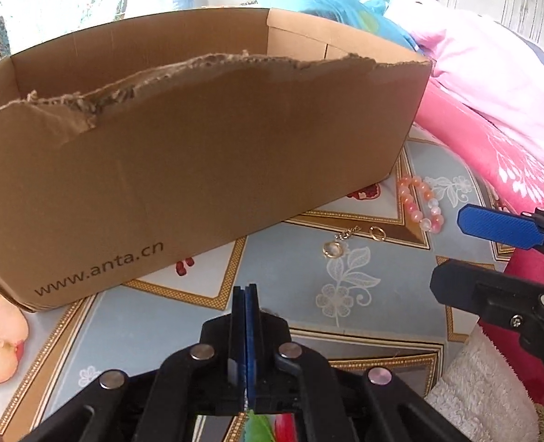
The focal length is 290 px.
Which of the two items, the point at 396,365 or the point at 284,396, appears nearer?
the point at 284,396

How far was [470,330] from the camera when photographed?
148 millimetres

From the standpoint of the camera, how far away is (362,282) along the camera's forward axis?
164 mm

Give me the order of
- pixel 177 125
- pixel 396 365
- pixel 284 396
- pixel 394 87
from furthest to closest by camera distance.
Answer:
pixel 394 87 > pixel 396 365 > pixel 177 125 > pixel 284 396

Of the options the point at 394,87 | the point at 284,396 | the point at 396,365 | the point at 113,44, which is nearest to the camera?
the point at 284,396

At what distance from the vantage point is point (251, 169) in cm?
13.7

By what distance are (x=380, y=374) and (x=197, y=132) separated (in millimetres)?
104

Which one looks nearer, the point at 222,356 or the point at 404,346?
the point at 222,356

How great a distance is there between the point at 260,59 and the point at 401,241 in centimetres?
15.7

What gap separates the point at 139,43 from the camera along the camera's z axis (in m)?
0.23

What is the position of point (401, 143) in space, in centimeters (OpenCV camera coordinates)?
(10.7, -6.3, 21.1)

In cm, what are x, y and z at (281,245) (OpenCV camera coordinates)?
(0.6, 1.5, 17.6)

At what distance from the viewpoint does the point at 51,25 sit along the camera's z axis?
109.2cm

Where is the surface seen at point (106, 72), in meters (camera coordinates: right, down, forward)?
(-0.162, -0.154, 0.224)

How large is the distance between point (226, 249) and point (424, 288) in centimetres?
13.2

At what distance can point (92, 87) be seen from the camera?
0.22 metres

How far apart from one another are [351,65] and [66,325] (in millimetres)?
200

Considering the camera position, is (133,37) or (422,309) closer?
(422,309)

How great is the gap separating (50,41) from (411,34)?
646mm

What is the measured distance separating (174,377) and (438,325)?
15.7 cm

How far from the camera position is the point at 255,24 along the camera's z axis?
0.28 m

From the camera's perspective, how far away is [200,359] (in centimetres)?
7.2

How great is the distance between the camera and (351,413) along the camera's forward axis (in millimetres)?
64
